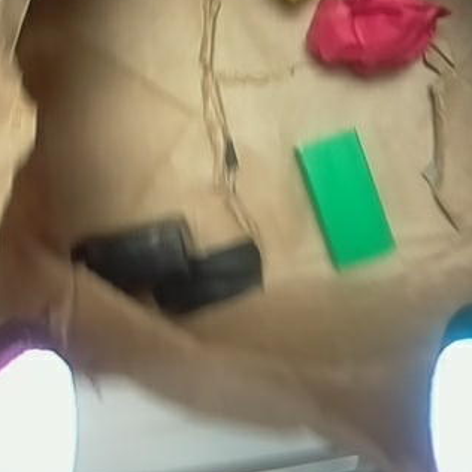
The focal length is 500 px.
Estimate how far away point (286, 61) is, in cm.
24.3
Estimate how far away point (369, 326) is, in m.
0.22
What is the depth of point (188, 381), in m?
0.13
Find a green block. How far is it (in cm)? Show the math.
Location: (335, 165)
Endpoints: (326, 139), (366, 261)
Size in the image = √((366 - 326)² + (261 - 139)²) = 128 px
Actual size ≈ 6.0 cm
Distance from the camera = focal length · actual size / size in the image = 500 · 6.0 / 128 = 23.4 cm
